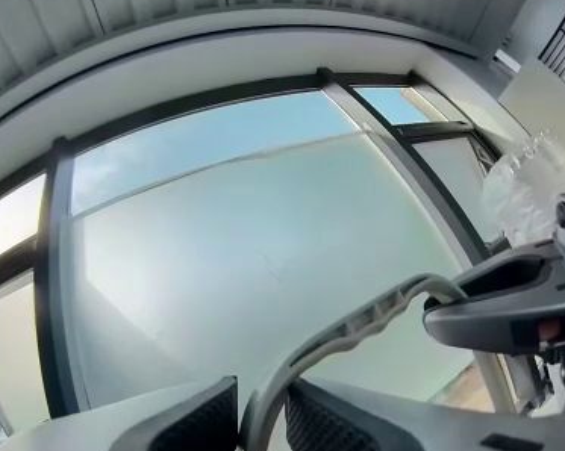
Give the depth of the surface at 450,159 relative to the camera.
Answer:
The depth is 121.4cm.
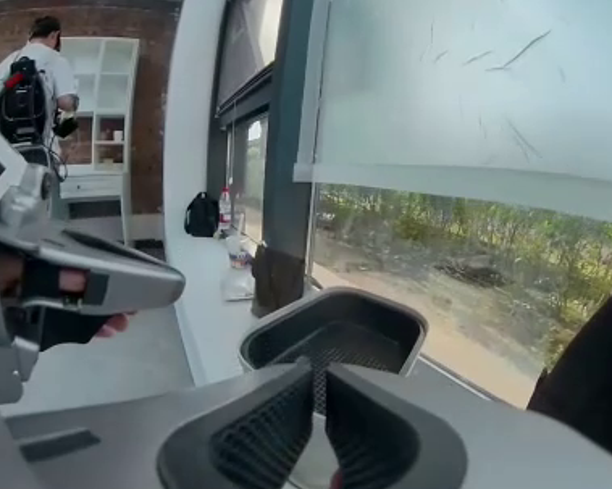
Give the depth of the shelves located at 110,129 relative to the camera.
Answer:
The depth is 156.6cm.
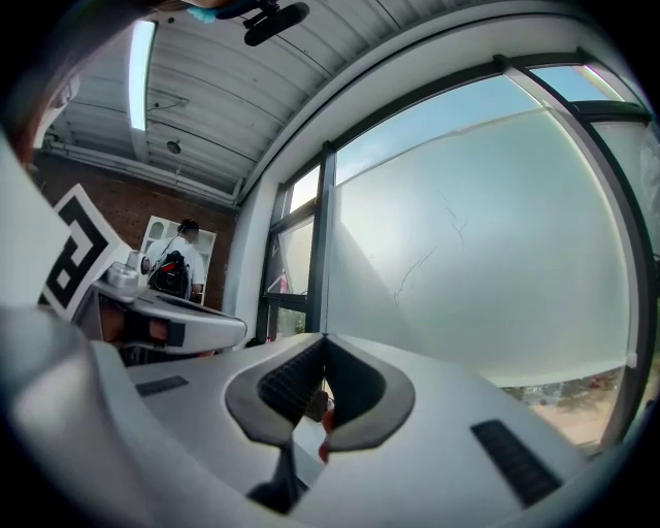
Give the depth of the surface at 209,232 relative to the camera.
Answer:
The depth is 184.9cm.
